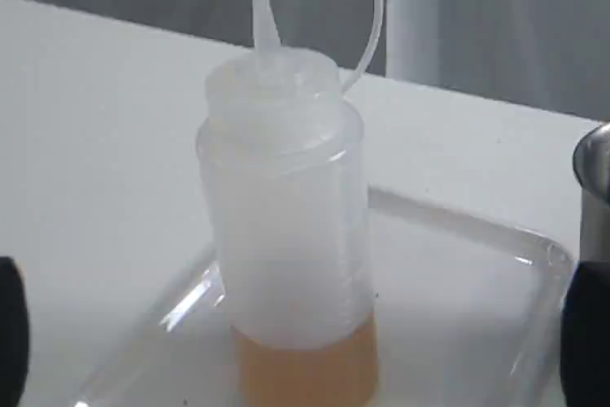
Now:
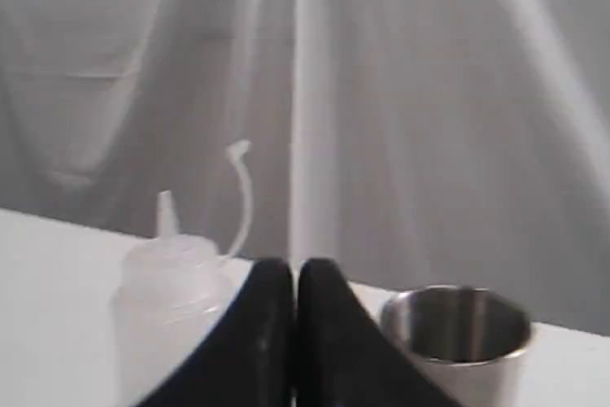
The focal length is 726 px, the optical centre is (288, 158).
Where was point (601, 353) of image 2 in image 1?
out of view
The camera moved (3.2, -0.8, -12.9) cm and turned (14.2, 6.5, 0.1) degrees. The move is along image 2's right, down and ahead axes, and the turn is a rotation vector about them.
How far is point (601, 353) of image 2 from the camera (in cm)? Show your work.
Match in image 1: out of view, so can't triangulate
Depth ≈ 63.2 cm
